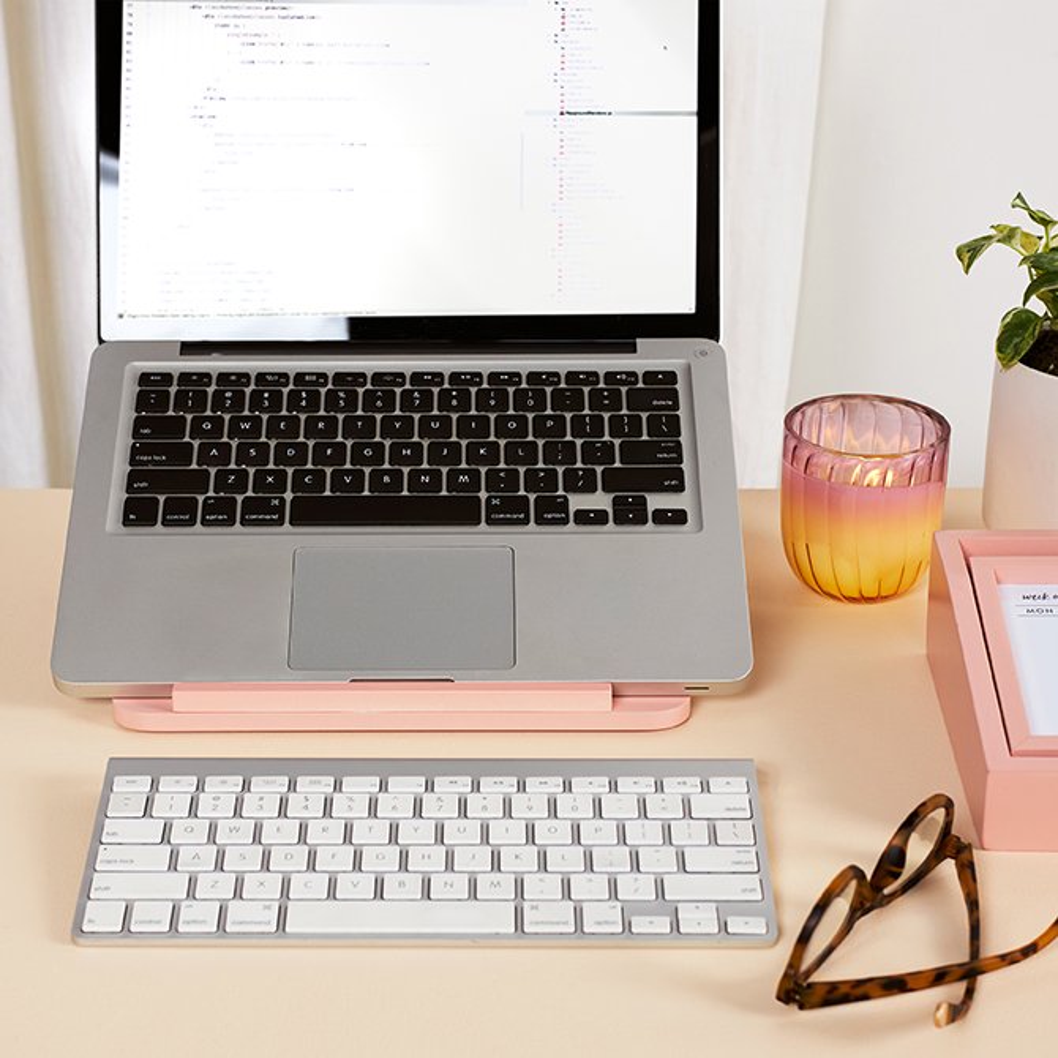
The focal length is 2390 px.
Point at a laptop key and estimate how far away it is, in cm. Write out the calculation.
Location: (386, 509)
Opposite edges: (291, 509), (480, 509)
Apparent size = 480 - 291 = 189 px
Actual size ≈ 9.1 cm
Distance = focal length × actual size / apparent size = 2390 × 9.1 / 189 = 115.1 cm
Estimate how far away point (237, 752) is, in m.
1.075
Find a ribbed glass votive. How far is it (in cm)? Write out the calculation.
Location: (862, 493)
Opposite edges: (851, 600), (872, 395)
Apparent size = √((872 - 851)² + (600 - 395)²) = 206 px
Actual size ≈ 10.1 cm
Distance = focal length × actual size / apparent size = 2390 × 10.1 / 206 = 117.2 cm
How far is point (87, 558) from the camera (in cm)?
112.2
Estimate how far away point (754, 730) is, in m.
1.097
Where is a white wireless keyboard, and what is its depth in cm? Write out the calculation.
Location: (428, 853)
Opposite edges: (92, 853), (765, 858)
Apparent size = √((765 - 92)² + (858 - 853)²) = 673 px
Actual size ≈ 27.9 cm
Distance = focal length × actual size / apparent size = 2390 × 27.9 / 673 = 99.1 cm
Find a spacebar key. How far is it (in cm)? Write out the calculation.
Location: (401, 918)
Opposite edges: (286, 918), (513, 919)
Apparent size = √((513 - 286)² + (919 - 918)²) = 227 px
Actual size ≈ 9.2 cm
Distance = focal length × actual size / apparent size = 2390 × 9.2 / 227 = 96.9 cm
